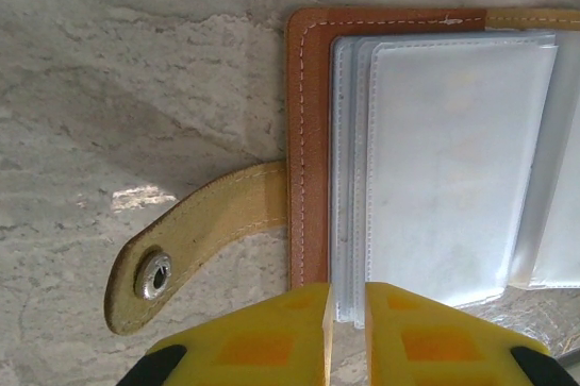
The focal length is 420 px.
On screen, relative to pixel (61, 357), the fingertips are higher.
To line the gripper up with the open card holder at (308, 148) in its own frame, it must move 2.2 cm up.
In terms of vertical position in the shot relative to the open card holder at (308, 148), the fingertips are further down.
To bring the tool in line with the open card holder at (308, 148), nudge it left.
